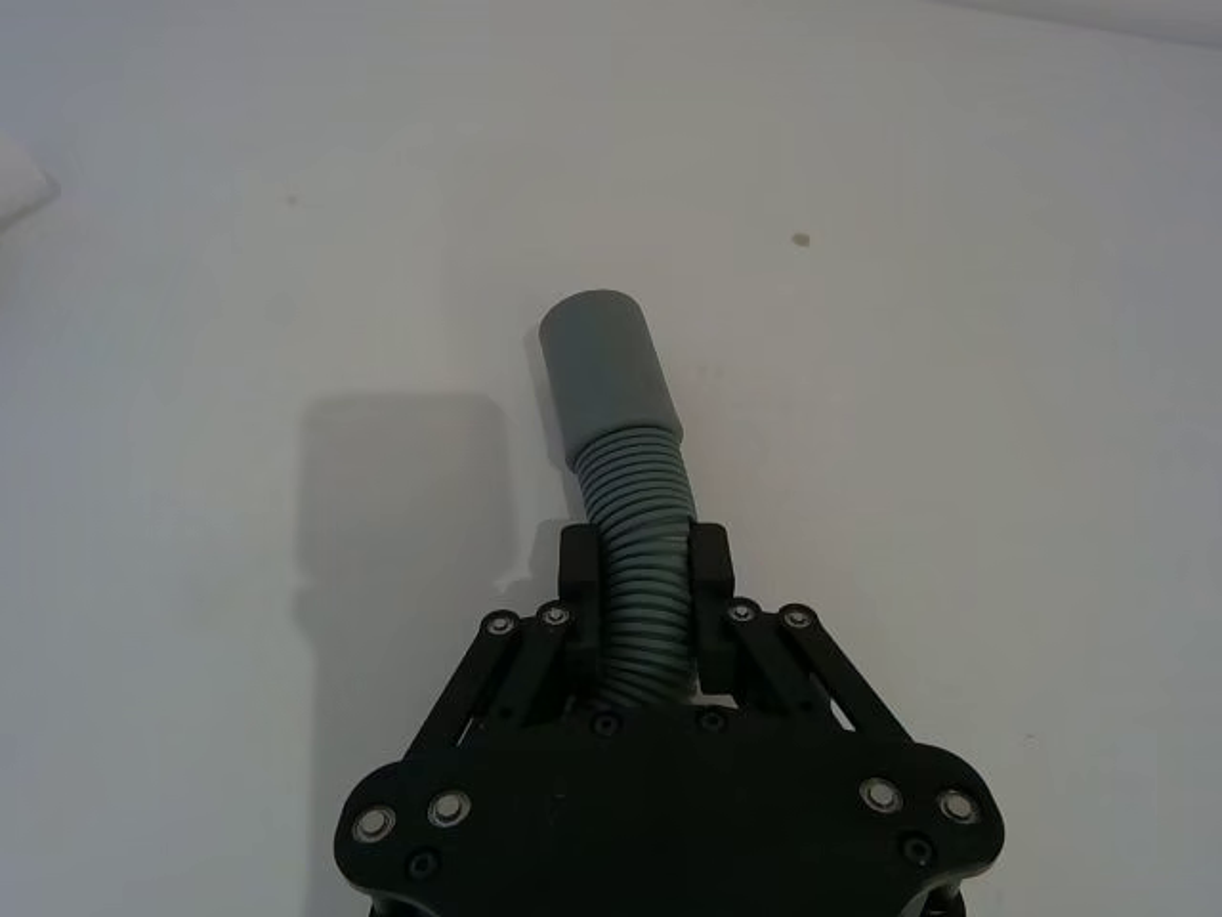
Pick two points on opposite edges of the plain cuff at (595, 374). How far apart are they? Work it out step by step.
Actual size ~ 2.7 cm
Opposite edges: (548, 385), (656, 360)
Size in the image = sqrt((656 - 548)**2 + (385 - 360)**2) = 111 px
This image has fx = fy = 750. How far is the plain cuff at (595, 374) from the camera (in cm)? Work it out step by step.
Distance = focal length * actual size / size in the image = 750 * 2.7 / 111 = 18.2 cm
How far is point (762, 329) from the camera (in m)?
0.20
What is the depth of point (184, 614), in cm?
16.1
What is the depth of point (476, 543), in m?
0.17
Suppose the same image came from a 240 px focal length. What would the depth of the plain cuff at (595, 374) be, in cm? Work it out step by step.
Distance = focal length * actual size / size in the image = 240 * 2.7 / 111 = 5.8 cm
